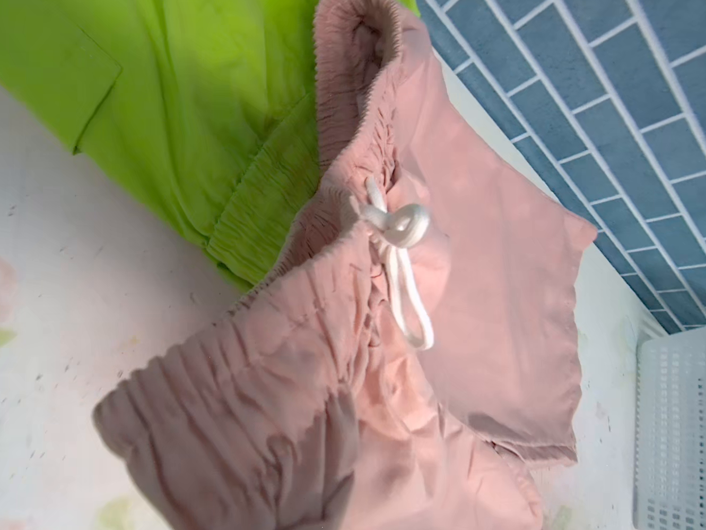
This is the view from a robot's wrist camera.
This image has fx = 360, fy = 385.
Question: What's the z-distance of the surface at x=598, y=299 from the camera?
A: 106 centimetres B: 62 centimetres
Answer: B

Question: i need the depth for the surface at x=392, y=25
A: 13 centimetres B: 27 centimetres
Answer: B

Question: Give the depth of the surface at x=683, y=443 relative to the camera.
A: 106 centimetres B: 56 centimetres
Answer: B

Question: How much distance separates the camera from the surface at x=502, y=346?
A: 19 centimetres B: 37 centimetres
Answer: B

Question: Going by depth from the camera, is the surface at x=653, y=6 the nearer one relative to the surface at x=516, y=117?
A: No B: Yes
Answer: B

